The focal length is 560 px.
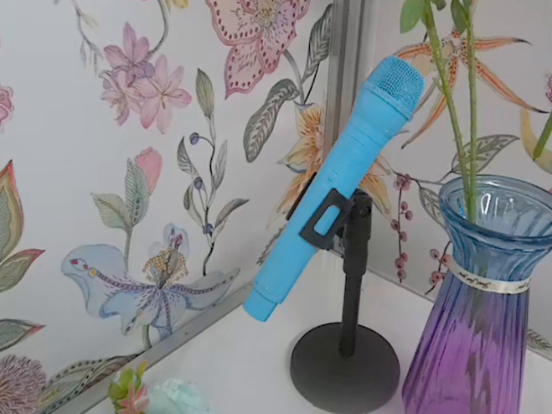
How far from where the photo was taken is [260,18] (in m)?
0.601

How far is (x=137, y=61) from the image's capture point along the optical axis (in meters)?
0.502

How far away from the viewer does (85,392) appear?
22.40 inches

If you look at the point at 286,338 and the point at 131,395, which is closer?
the point at 131,395

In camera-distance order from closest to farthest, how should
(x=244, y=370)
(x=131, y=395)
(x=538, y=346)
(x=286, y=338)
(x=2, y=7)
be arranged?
(x=2, y=7) < (x=131, y=395) < (x=244, y=370) < (x=286, y=338) < (x=538, y=346)

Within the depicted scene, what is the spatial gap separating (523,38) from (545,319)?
31.3 cm

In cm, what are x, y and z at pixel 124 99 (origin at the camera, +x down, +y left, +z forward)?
(-8.6, 12.7, 50.5)

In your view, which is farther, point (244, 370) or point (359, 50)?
point (359, 50)

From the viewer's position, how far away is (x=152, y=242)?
58.1 cm

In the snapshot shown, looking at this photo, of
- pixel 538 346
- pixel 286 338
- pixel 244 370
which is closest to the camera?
pixel 244 370

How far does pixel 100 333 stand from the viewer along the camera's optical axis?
565mm

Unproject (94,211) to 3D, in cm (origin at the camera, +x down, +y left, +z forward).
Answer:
(0.4, 15.7, 51.7)

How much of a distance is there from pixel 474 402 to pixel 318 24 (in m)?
0.436

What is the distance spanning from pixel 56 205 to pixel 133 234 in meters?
0.088

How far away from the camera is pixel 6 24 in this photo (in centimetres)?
41.4

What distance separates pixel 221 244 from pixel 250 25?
23.1cm

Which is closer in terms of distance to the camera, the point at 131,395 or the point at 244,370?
the point at 131,395

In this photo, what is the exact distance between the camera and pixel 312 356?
572 mm

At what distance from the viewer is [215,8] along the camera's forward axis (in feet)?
1.811

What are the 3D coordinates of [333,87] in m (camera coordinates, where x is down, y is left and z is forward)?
(-0.144, -0.078, 0.729)

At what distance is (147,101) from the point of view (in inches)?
20.59

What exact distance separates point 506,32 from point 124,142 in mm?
405

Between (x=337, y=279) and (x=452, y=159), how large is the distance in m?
0.200
